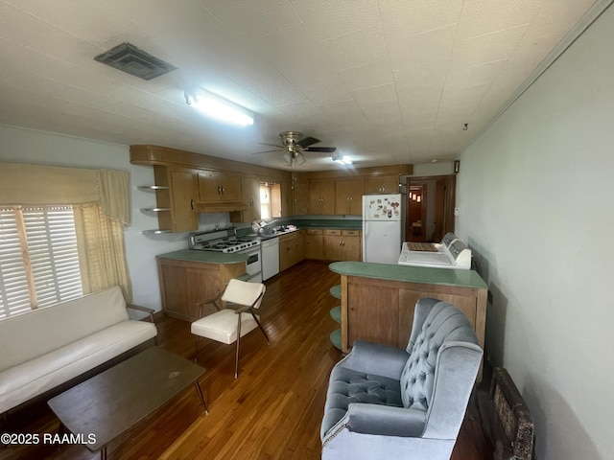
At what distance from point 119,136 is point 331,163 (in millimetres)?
3301

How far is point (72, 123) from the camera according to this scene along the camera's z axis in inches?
84.3

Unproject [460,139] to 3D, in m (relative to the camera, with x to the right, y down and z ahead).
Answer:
(2.01, -1.18, 3.16)

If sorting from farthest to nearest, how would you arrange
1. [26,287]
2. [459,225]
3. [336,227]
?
[336,227] > [459,225] > [26,287]

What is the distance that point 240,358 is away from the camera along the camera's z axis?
98.5 inches

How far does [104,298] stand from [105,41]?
249 cm

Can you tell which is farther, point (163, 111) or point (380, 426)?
point (163, 111)

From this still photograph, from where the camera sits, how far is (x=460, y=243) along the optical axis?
2797 mm

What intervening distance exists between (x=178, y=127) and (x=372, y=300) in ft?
8.28

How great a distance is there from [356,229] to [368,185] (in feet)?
3.59

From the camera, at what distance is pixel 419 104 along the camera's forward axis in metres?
1.95

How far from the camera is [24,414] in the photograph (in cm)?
191

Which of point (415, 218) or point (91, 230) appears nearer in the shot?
point (91, 230)

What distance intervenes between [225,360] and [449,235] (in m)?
3.36

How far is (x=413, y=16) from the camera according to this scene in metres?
0.98

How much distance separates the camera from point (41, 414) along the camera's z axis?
191 centimetres

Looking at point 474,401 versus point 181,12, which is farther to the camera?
point 474,401

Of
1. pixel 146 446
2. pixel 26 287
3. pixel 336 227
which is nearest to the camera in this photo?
pixel 146 446

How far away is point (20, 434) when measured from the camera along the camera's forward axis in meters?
1.73

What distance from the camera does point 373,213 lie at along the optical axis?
500cm

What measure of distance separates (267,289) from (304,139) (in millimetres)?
2855

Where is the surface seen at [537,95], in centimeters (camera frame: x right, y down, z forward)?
(141, -83, 148)

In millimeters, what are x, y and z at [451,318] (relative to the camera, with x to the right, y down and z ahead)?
(776, 477, 1299)
